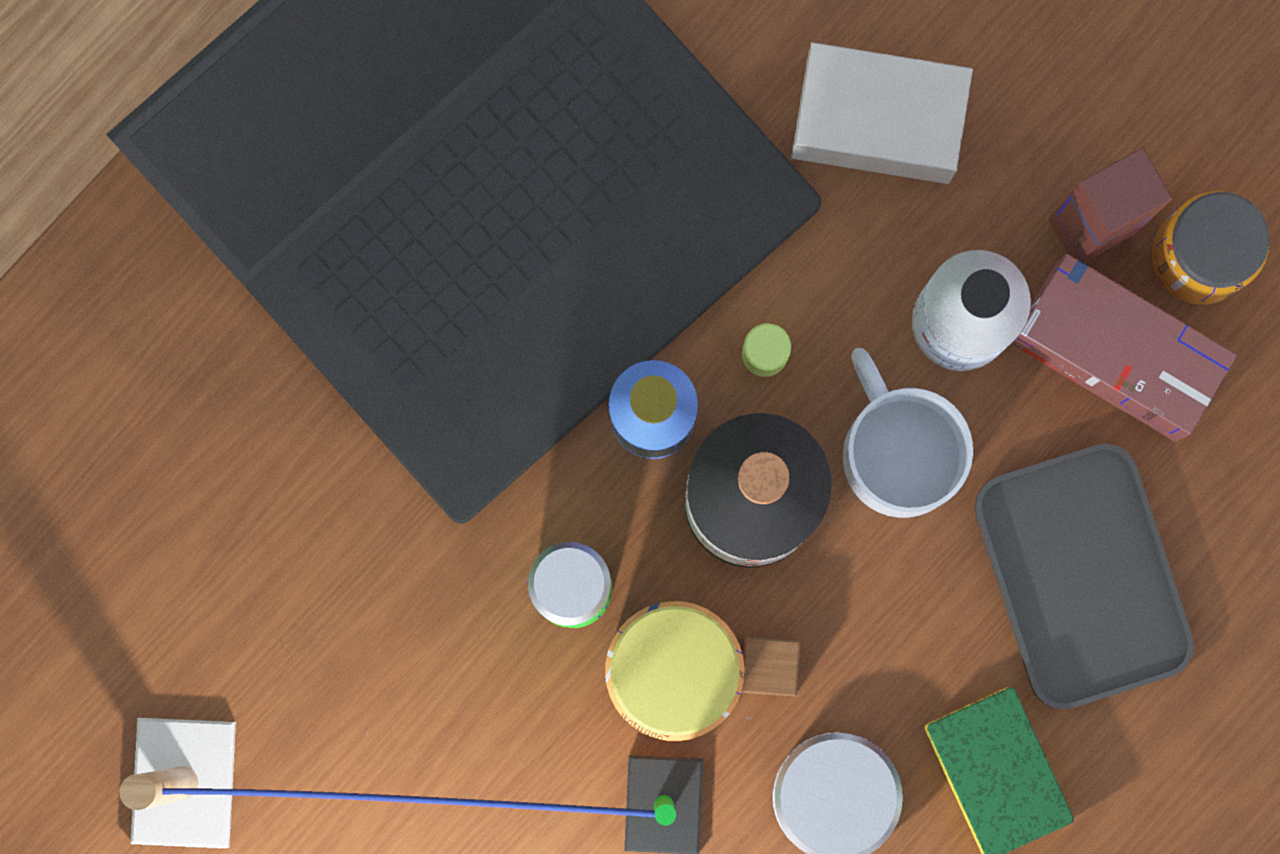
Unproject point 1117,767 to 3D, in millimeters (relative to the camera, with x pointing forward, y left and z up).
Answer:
(2609, -320, -228)

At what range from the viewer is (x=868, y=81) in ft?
8.434

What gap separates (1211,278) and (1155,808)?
0.362 meters

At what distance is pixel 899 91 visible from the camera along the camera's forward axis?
2570mm

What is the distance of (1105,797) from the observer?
2608mm

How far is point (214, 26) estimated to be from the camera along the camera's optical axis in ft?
10.932

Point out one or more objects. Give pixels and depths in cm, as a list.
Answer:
- bottle (653, 409): 246.4 cm
- box (1123, 348): 255.1 cm

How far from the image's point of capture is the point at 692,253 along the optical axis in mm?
2621

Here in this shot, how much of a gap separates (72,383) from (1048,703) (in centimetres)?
69.1

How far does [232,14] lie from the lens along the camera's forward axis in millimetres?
3333

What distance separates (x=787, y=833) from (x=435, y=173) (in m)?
0.502

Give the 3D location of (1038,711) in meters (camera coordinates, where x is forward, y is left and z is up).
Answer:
(2.612, -0.268, -0.191)

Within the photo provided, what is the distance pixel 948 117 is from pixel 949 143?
0.057 ft

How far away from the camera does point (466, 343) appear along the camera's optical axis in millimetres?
2617

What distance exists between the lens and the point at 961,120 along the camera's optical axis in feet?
8.428
